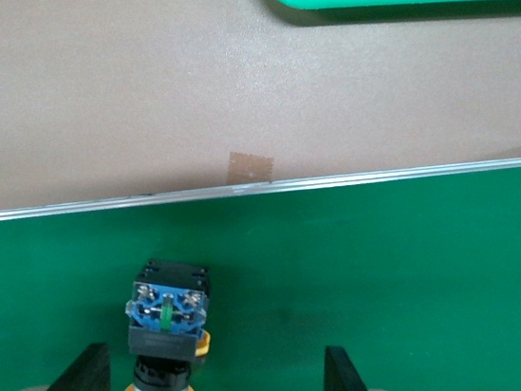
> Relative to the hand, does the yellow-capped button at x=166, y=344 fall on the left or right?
left
